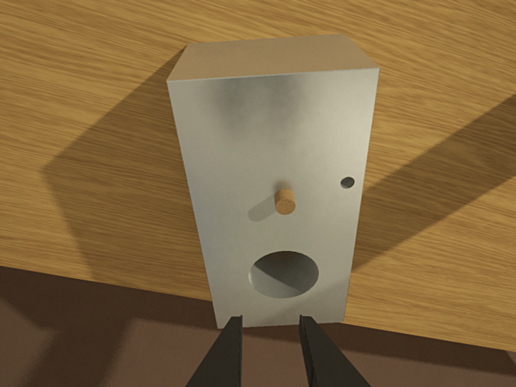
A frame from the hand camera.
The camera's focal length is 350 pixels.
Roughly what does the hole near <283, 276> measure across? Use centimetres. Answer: 4.9 cm
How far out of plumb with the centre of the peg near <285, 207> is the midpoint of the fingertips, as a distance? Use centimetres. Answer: 1.2 cm
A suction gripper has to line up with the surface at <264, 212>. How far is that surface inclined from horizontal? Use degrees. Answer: 0 degrees
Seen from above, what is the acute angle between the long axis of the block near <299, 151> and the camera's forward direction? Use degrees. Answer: 2 degrees
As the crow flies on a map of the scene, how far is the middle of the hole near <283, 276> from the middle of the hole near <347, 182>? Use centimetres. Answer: 8.5 cm
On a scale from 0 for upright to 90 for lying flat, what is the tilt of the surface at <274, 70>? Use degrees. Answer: 0 degrees
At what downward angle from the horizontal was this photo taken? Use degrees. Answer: 54 degrees
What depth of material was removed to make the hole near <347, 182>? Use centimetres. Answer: 0.6 cm
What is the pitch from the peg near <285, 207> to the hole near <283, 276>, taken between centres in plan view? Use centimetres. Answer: 6.9 cm
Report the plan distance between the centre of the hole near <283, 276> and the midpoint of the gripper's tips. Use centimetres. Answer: 6.8 cm
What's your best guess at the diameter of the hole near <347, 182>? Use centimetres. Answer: 0.8 cm
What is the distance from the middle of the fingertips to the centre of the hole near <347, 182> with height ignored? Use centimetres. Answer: 5.0 cm
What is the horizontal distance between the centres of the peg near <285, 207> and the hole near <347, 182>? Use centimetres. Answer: 3.7 cm
